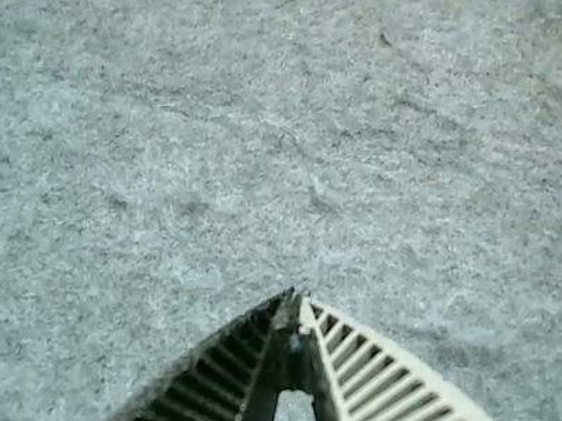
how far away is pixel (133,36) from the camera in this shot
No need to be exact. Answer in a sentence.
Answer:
The distance between the lens and pixel (133,36) is 234 millimetres.
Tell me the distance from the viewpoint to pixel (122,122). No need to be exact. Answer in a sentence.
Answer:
In camera coordinates, pixel (122,122) has a depth of 216 millimetres.
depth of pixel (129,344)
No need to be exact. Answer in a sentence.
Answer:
The depth of pixel (129,344) is 180 millimetres.
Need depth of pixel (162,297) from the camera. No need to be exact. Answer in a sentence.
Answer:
The camera sees pixel (162,297) at a depth of 185 millimetres.
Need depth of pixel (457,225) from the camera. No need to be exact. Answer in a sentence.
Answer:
Seen from the camera, pixel (457,225) lies at a depth of 182 millimetres.
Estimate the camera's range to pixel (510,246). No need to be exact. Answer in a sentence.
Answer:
The picture puts pixel (510,246) at a depth of 177 millimetres.
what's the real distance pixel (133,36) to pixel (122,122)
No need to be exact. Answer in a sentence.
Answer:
Between pixel (133,36) and pixel (122,122), the distance is 38 millimetres.
